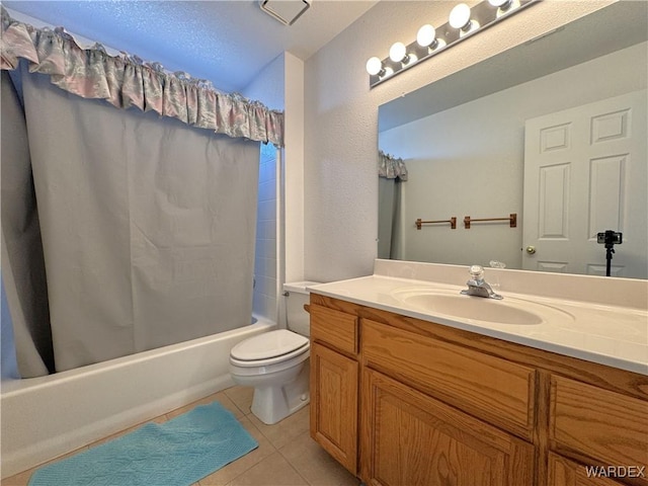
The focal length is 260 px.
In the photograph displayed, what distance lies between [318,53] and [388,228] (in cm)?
136

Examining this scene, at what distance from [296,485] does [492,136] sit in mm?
1653

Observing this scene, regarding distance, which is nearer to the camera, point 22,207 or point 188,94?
point 22,207

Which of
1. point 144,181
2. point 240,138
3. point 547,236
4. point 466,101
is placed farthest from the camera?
point 240,138

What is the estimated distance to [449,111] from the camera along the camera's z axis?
1.22m

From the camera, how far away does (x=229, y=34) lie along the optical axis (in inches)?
65.1

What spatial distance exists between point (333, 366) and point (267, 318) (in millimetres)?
1092

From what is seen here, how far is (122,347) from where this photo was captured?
4.61 feet

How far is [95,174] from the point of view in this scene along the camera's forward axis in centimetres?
131

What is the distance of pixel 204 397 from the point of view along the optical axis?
160cm

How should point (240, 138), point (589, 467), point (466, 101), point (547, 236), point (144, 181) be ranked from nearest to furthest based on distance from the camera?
point (589, 467) → point (547, 236) → point (466, 101) → point (144, 181) → point (240, 138)

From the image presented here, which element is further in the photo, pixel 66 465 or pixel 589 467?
pixel 66 465

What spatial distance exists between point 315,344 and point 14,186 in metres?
1.50

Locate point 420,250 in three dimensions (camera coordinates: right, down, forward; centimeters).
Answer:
(49, 4, 131)

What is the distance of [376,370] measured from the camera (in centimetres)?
88

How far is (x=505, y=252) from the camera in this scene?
1.05m

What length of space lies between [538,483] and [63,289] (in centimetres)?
187

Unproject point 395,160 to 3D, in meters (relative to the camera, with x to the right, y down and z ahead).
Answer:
(0.39, -0.46, 1.42)

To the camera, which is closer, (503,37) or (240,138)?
(503,37)

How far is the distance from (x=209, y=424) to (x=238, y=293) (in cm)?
76

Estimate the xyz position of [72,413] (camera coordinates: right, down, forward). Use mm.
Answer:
(-1177, 798, 1206)

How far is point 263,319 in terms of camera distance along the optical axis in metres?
2.01

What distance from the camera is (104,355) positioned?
4.46 ft
